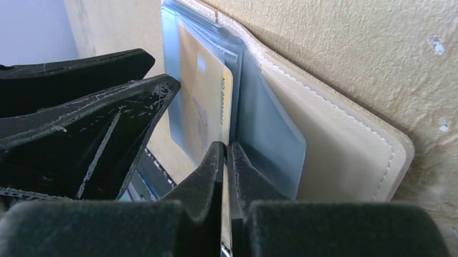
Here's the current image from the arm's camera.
Compared with the spot now at the image centre, does the tan card holder @ (359, 152) slip out of the picture earlier or later when the camera turns left?
Answer: earlier
Mirror this picture across its horizontal midline: is the tan card holder @ (359, 152) now right or left of centre?
Answer: right
